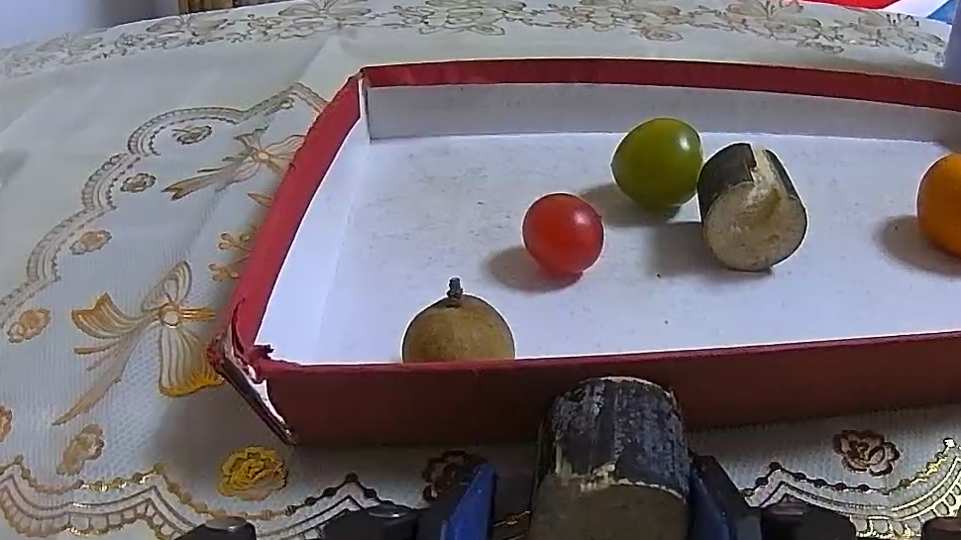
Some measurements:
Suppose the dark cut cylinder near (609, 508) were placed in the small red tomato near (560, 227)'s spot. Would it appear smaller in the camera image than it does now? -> yes
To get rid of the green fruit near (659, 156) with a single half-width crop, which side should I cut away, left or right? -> right
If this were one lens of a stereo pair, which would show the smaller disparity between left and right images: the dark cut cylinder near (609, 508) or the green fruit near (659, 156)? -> the green fruit
